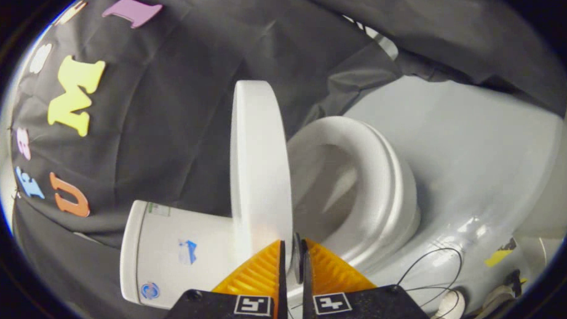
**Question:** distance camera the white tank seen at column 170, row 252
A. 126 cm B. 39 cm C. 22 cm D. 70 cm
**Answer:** B

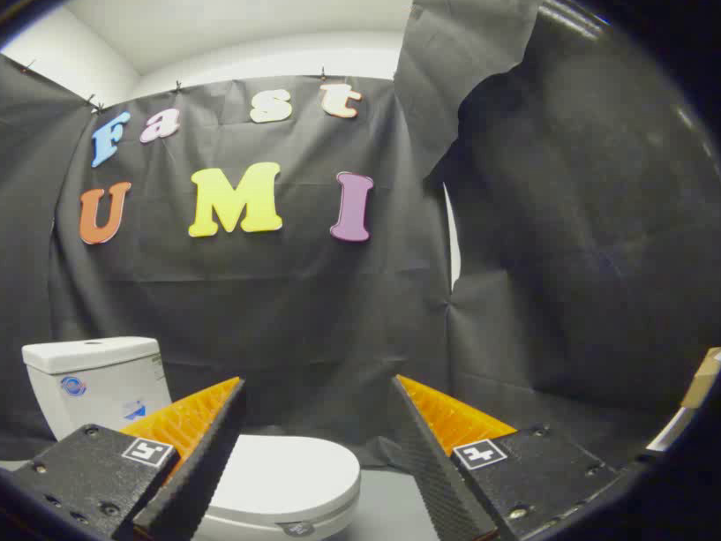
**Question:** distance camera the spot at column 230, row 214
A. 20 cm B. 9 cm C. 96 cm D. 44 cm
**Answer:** C

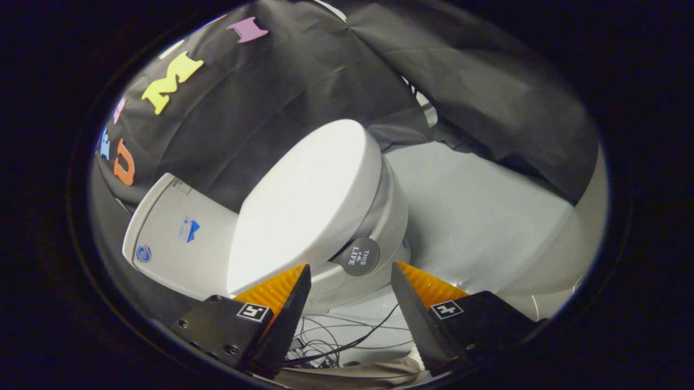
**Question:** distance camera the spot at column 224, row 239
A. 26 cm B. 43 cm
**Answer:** B

